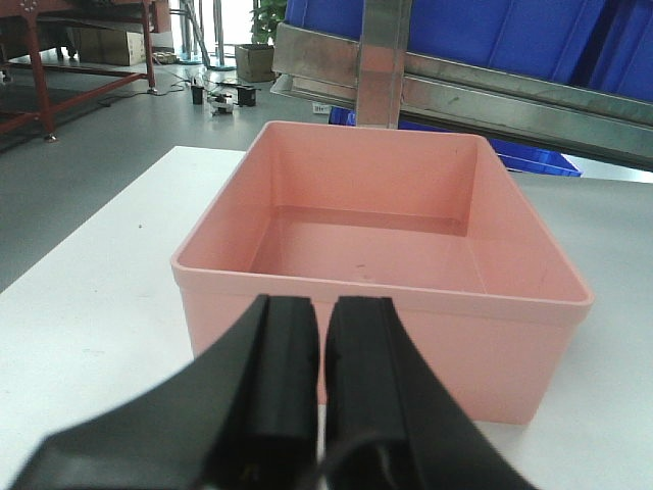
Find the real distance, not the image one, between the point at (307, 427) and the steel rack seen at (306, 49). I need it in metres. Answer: 0.713 m
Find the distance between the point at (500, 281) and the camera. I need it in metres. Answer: 0.415 m
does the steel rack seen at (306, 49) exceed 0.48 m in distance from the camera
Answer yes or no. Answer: yes
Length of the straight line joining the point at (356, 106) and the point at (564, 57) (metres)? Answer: 0.320 m
